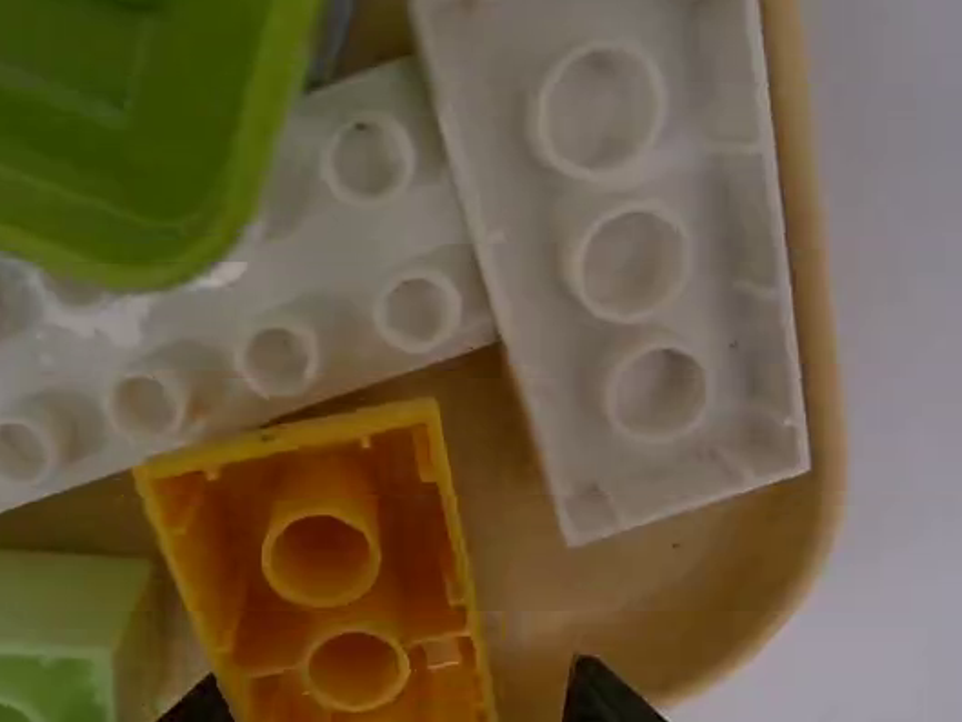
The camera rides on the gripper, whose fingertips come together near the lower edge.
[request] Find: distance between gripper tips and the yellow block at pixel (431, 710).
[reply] 0.4 centimeters.
